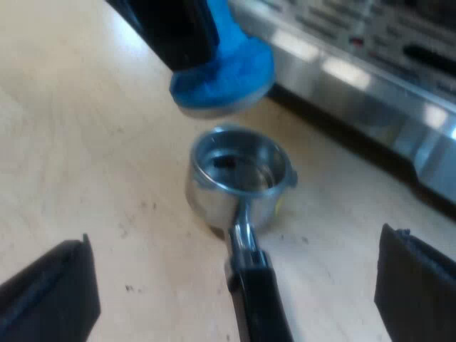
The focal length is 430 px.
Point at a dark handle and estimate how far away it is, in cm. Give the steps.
Pixel: (260, 315)
Edges: (235, 312), (281, 302)
Apparent span = √((281 − 235)² + (312 − 302)²) = 47 px
Real span ≈ 2.3 cm
Distance = focal length × real span / apparent span = 430 × 2.3 / 47 = 21.0 cm
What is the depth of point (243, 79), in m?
0.186
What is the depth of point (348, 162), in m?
0.301
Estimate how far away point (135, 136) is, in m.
0.323
